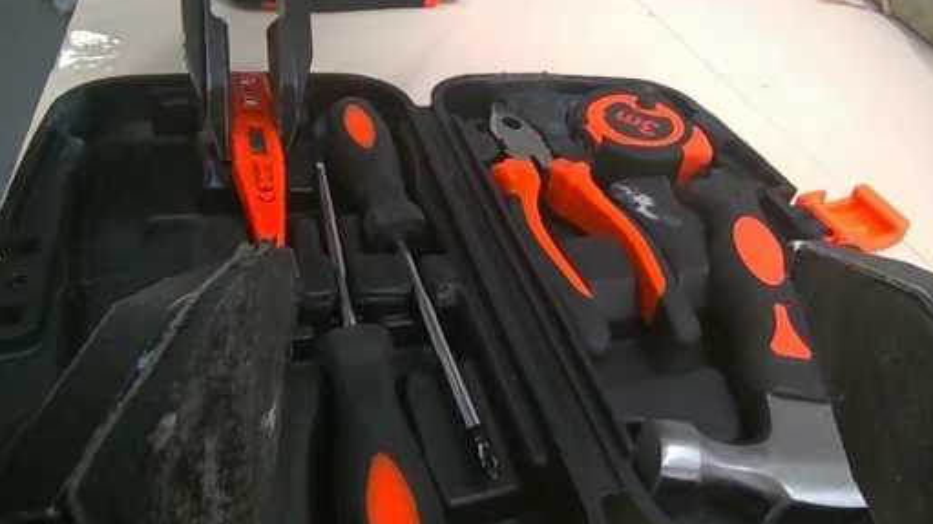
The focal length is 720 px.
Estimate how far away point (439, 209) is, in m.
0.260
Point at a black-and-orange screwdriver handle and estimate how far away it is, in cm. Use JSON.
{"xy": [391, 523], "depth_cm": 16.3}
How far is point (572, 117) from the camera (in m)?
0.334
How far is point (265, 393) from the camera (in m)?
0.084
